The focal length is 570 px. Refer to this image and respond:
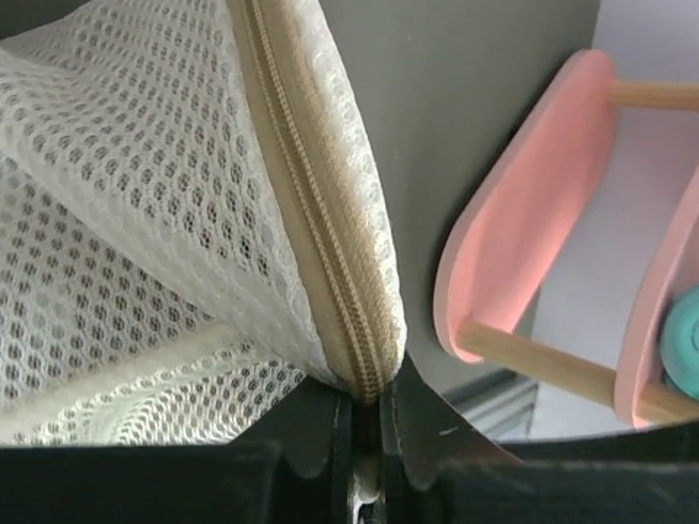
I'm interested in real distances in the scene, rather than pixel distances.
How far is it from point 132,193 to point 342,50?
0.959 ft

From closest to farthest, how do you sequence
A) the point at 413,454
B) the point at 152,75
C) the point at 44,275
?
the point at 413,454 → the point at 152,75 → the point at 44,275

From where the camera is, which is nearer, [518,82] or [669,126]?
[518,82]

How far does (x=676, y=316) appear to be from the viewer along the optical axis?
1.293ft

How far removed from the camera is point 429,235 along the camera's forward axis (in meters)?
0.510

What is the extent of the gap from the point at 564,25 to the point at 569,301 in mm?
352

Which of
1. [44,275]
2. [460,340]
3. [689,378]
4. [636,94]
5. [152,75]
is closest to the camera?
[152,75]

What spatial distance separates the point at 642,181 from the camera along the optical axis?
690 mm

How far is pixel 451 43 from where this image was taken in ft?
1.531

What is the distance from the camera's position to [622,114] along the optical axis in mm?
700

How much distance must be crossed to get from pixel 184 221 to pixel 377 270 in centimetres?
4.2

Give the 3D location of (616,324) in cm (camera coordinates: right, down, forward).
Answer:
(34.5, 8.1, 72.4)

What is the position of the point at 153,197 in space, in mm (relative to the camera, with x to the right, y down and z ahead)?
(-40, -13, 118)

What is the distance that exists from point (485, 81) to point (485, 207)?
0.116 meters

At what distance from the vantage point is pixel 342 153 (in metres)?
0.099

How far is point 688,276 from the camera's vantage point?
41.1 cm

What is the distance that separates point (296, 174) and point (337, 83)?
1.8 centimetres

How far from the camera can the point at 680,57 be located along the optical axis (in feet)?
2.091

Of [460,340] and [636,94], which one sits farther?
[636,94]

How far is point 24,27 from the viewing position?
24.6 cm

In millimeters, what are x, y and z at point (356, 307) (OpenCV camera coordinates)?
(1, 8, 98)

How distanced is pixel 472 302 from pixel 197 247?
456mm

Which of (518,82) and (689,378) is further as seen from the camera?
(518,82)
